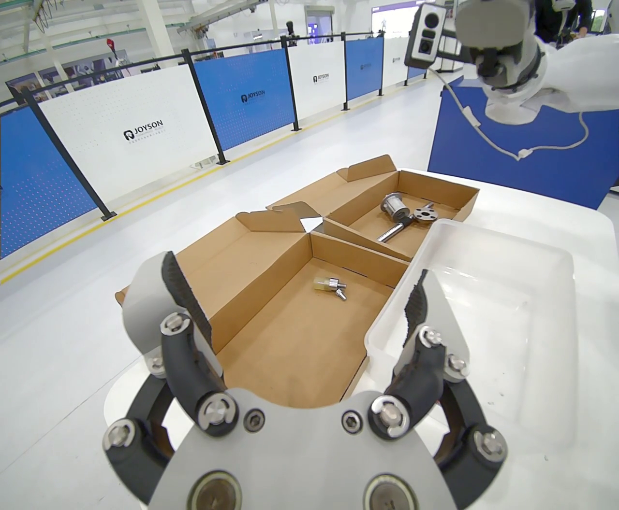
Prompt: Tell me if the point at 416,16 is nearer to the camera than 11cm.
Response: No.

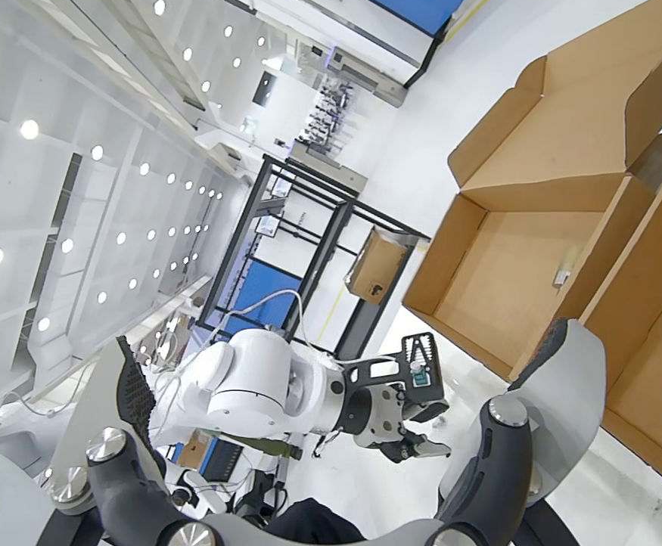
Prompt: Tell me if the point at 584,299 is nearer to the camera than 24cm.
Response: No.

